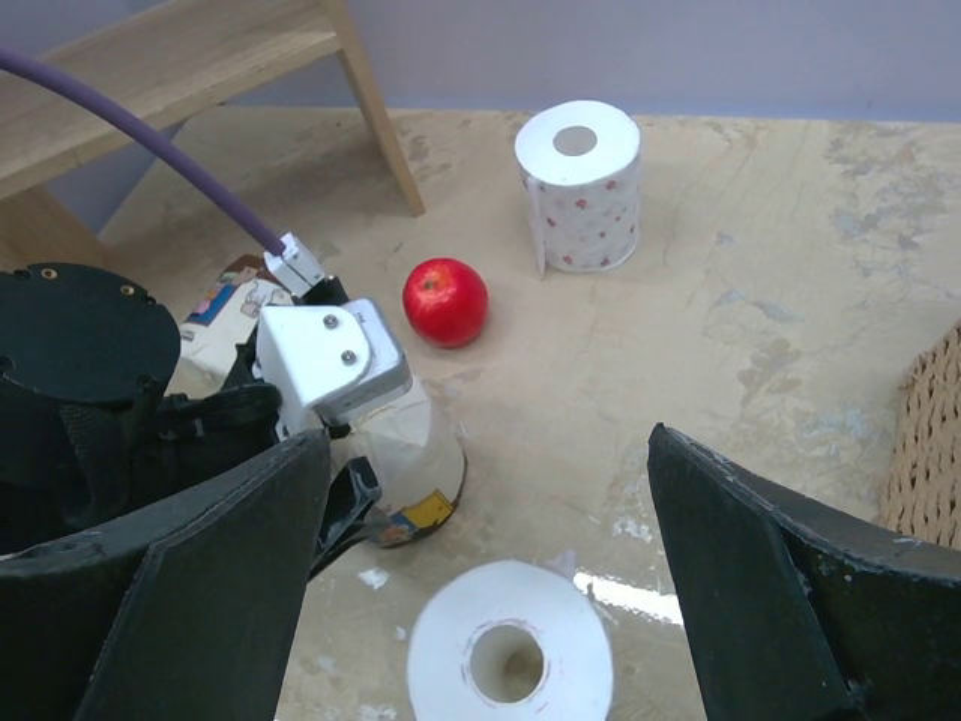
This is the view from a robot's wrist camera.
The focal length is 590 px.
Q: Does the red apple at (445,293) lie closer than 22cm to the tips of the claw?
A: no
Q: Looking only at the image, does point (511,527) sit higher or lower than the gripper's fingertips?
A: lower
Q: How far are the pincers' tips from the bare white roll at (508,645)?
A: 22.1cm
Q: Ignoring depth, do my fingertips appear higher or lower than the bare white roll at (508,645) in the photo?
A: higher
